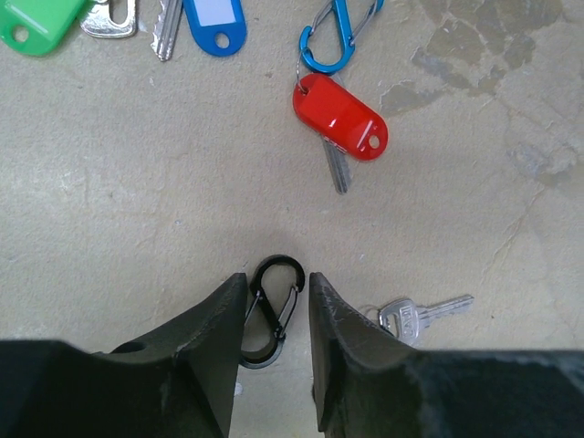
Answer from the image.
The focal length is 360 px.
**Suppose the green-tagged key at pixel (33, 25) is moved to where the blue clip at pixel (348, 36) now sits. Which way does it go in the image, left or right? Return JSON.**
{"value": "right"}

**Suppose the green-tagged key at pixel (33, 25) is dragged straight away from the blue clip. Which way does it move in the camera's view, right or left? Return JSON.**
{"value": "left"}

